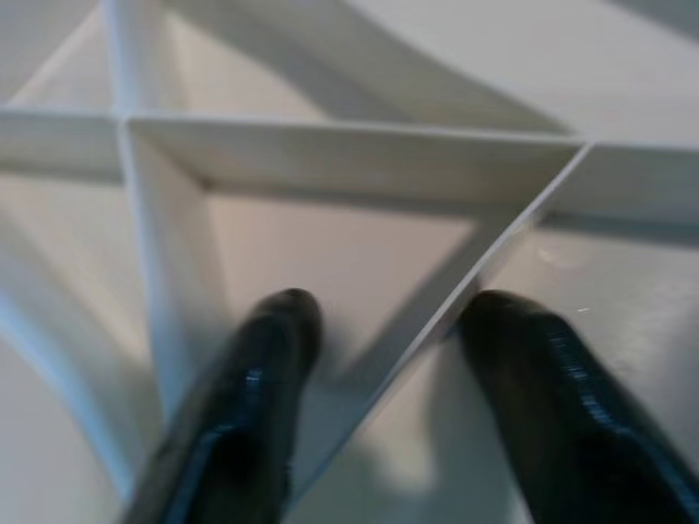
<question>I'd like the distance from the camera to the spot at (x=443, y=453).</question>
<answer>Maybe 4in.</answer>
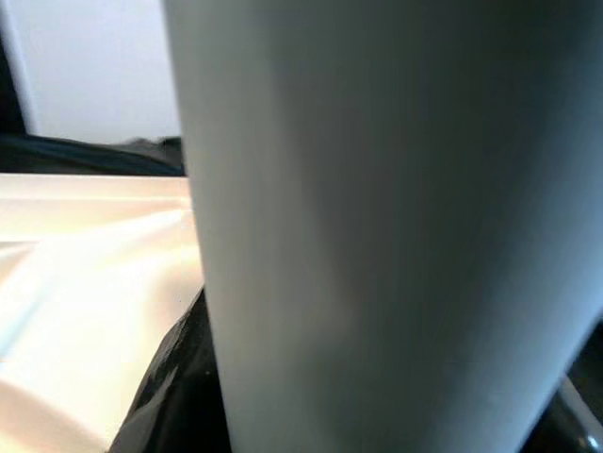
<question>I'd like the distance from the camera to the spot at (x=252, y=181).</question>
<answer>Maybe 3in.</answer>
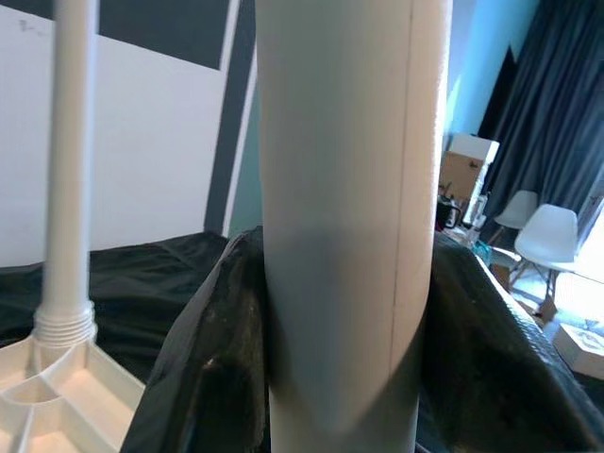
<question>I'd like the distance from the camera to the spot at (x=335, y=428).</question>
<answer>Maybe 3in.</answer>
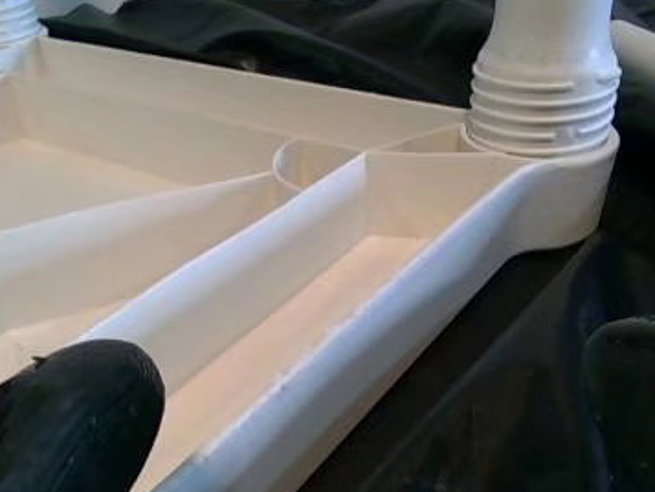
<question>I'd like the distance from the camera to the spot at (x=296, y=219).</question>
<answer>Maybe 9in.</answer>
